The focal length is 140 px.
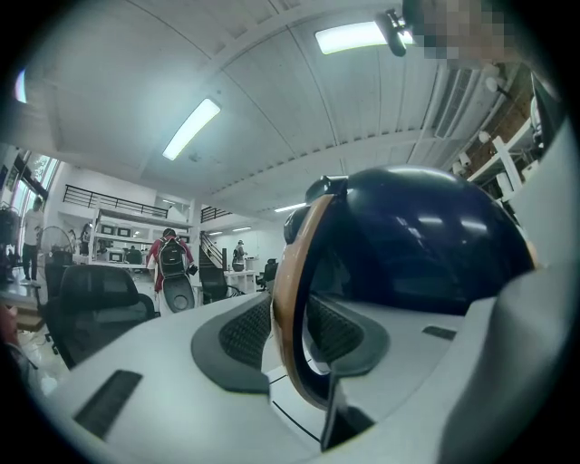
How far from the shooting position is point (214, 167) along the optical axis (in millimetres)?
2307

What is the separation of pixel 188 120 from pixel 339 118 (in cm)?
180.2

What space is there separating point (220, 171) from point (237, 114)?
1.384 meters

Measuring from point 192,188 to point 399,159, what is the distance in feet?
15.559

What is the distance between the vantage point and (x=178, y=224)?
7.940 ft

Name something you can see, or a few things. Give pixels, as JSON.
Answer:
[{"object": "lid", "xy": [417, 244]}]

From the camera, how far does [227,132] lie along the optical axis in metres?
1.597

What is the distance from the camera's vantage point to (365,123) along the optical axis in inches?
59.93

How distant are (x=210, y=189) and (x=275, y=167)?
185.1 cm

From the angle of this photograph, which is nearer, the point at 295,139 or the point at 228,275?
the point at 295,139

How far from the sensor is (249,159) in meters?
2.255

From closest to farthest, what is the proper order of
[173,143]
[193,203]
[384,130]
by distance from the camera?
[173,143] → [384,130] → [193,203]

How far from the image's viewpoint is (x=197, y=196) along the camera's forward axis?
3.019m

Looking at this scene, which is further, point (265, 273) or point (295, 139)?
point (265, 273)

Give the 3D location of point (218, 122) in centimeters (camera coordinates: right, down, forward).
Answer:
(-90.4, -136.2, 140.2)

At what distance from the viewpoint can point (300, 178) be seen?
9.990 feet

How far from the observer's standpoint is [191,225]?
8.812 feet

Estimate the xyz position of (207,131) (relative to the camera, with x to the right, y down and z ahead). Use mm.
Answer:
(-1129, -1328, 1498)
